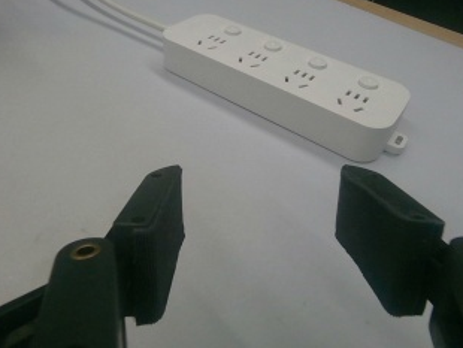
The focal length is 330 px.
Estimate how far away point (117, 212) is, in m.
0.185
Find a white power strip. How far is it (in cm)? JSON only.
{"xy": [338, 105], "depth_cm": 21.6}
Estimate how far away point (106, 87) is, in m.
0.269
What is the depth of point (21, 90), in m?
0.259
